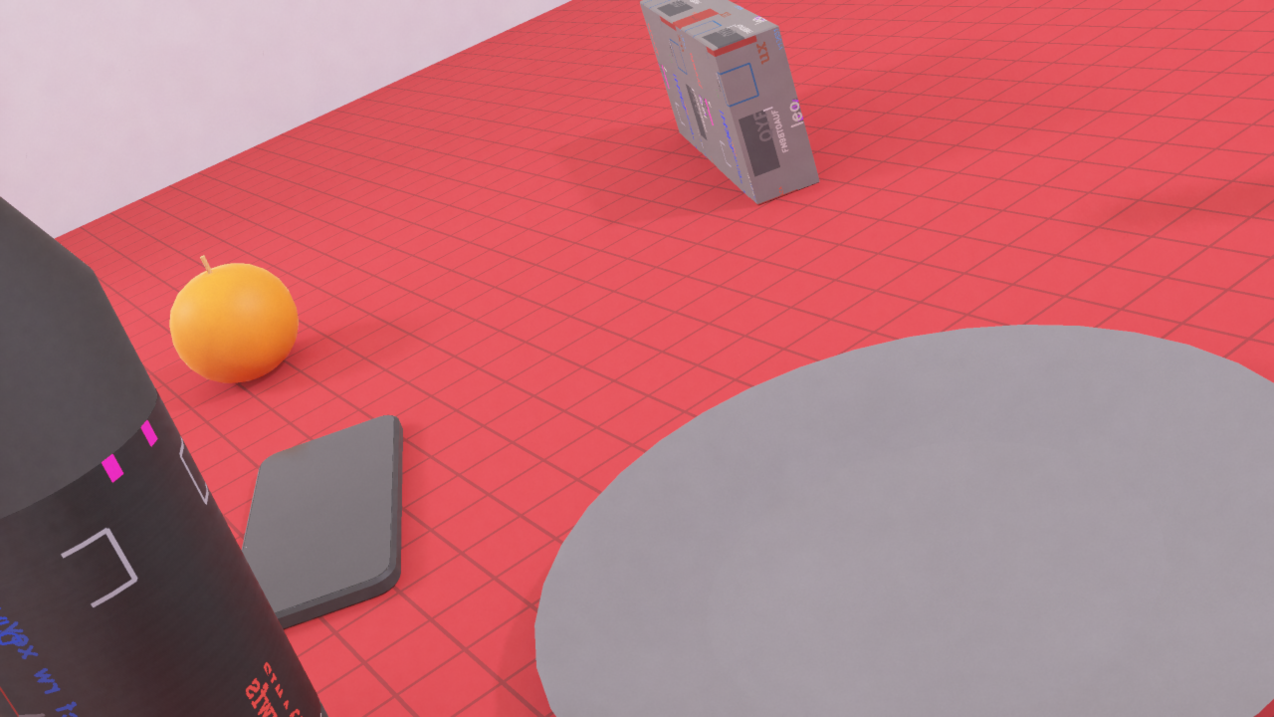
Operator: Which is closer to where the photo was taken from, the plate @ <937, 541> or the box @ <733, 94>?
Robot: the plate
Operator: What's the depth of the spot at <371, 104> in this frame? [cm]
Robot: about 129.5 cm
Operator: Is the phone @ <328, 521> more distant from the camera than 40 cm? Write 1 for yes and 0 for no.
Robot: 1
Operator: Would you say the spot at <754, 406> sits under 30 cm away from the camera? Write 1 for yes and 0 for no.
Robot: 0
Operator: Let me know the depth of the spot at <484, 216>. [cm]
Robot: about 90.3 cm
